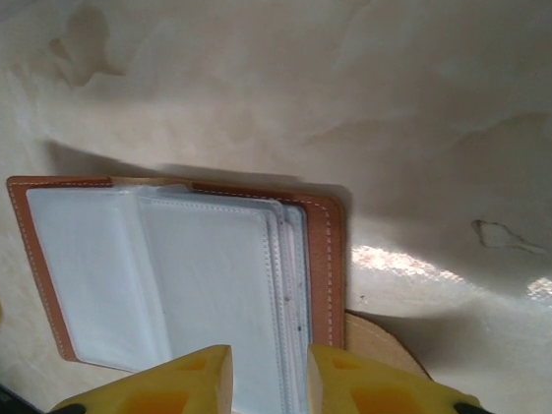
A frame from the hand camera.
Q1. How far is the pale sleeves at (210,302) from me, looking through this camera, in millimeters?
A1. 149 mm

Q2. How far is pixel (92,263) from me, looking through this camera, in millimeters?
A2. 174 mm

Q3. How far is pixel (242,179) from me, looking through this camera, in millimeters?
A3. 134 mm

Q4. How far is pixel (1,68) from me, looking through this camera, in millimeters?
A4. 187 mm

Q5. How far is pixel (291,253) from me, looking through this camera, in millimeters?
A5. 125 mm

